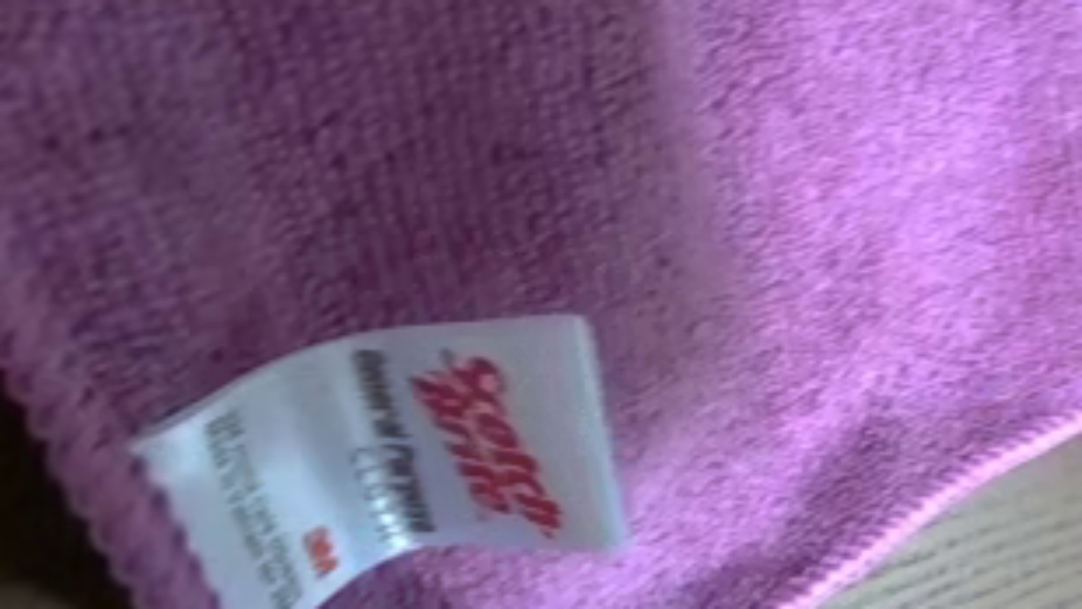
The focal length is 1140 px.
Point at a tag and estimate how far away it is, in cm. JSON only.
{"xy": [407, 439], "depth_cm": 8.5}
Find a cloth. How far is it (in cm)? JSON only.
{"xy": [852, 82], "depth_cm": 12.2}
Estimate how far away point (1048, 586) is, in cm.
20.7
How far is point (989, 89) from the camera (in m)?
0.14
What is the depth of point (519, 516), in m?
0.09
